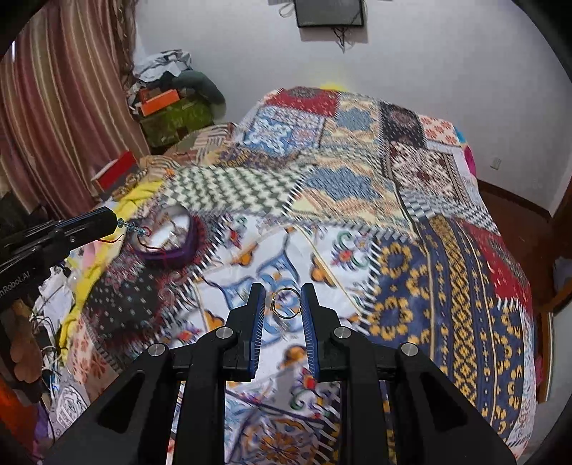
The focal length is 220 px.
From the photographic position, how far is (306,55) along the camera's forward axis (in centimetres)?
105.4

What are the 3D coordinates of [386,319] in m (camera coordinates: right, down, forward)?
(0.096, 0.074, 0.171)

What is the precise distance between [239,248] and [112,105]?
190.1cm

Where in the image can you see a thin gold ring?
(285, 303)

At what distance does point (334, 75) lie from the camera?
110.4 centimetres

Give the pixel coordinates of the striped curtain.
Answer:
(53, 107)

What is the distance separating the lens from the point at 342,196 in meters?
0.305

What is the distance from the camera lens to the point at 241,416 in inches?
5.55

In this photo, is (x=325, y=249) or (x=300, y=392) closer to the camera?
(x=300, y=392)

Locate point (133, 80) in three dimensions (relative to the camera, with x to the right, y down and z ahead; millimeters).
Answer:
(-1336, -1437, 1310)

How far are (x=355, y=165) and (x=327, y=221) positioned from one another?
217mm

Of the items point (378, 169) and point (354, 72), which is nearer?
point (378, 169)

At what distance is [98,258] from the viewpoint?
0.443 metres

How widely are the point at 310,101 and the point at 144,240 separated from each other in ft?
2.145

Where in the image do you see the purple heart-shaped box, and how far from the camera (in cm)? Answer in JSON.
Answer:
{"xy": [171, 246], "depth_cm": 25.6}

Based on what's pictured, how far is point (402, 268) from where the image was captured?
20.4cm

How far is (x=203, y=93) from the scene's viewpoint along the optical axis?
1.361 metres

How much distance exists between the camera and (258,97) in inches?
56.01

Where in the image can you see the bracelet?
[137, 230]

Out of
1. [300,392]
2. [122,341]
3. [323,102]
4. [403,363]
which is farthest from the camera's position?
[323,102]

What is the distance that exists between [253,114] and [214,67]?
1195 millimetres
